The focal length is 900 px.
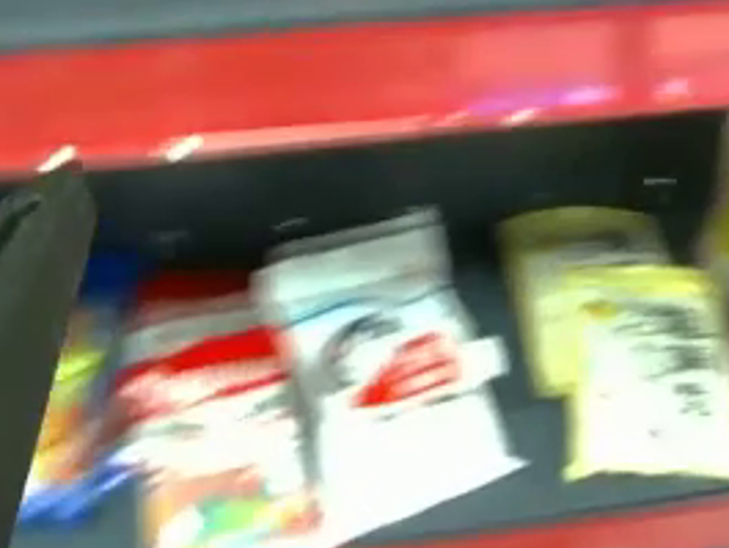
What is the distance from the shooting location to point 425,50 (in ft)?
1.04

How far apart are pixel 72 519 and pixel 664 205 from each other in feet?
1.85

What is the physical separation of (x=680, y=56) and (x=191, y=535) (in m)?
0.45

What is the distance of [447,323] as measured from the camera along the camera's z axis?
686 mm

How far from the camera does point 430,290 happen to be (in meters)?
0.71

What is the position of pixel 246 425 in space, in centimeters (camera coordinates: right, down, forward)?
(-8.2, 10.6, 63.8)

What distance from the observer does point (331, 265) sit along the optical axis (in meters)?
0.71

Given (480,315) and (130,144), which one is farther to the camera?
(480,315)

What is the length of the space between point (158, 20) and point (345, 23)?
0.07 metres

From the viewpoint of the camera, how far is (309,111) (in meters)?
0.32

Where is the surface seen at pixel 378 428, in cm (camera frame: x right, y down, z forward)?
(1.0, 10.9, 64.4)

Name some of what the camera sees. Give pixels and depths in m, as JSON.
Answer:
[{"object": "snack packets", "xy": [378, 378], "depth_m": 0.660}]

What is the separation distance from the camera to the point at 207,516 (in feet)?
2.03

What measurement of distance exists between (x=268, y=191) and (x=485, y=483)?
292 millimetres

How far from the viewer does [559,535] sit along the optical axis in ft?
2.08

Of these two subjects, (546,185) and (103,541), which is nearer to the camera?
(103,541)

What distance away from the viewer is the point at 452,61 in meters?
0.32

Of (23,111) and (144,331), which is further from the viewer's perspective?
(144,331)
